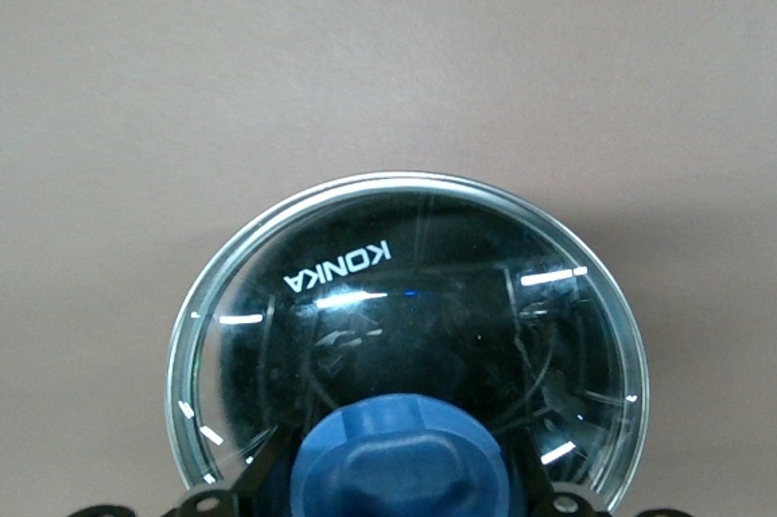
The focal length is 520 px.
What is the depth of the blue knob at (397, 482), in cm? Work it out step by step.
Physical size ≈ 5.8 cm
Edges: (290, 482), (509, 482)
Size in pixels = 509 − 290 = 219 px
Distance from the camera = focal length × physical size / size in pixels = 520 × 5.8 / 219 = 13.8 cm
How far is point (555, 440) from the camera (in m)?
0.187
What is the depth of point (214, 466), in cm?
18.9
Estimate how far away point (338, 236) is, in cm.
17.4
